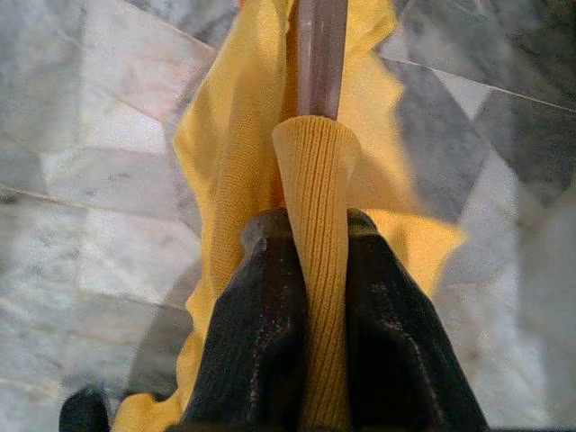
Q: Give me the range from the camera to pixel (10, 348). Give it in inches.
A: roughly 24.2 in
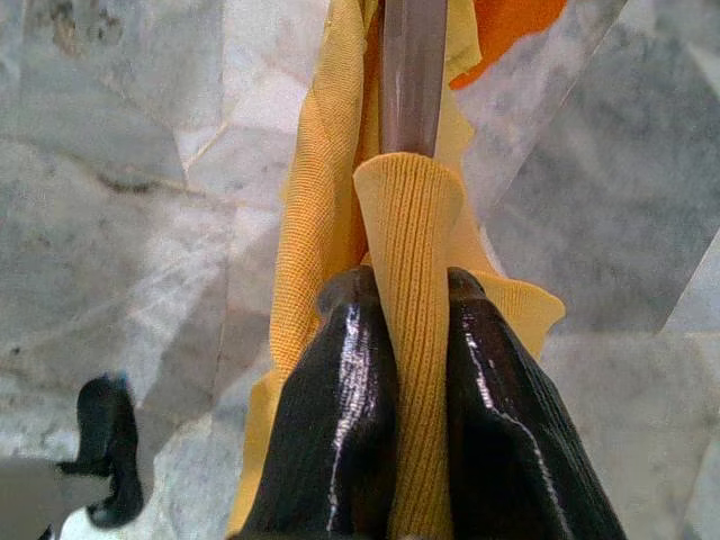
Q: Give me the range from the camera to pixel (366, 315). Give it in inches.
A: roughly 2.6 in
